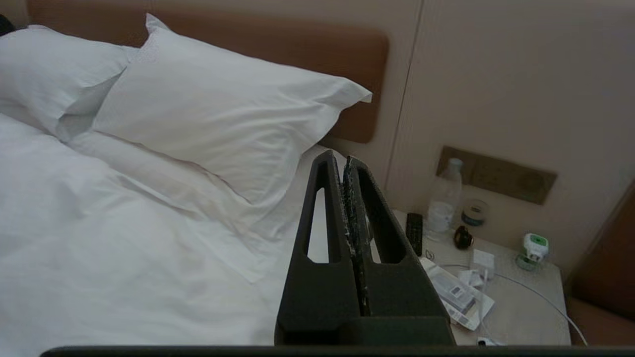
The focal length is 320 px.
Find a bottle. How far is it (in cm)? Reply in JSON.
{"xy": [446, 189], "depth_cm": 80.7}
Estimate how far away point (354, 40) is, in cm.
77.5
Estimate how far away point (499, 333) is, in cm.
64.3
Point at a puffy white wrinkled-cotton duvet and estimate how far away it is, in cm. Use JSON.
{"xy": [120, 276], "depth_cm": 48.3}
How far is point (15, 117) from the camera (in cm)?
103.3
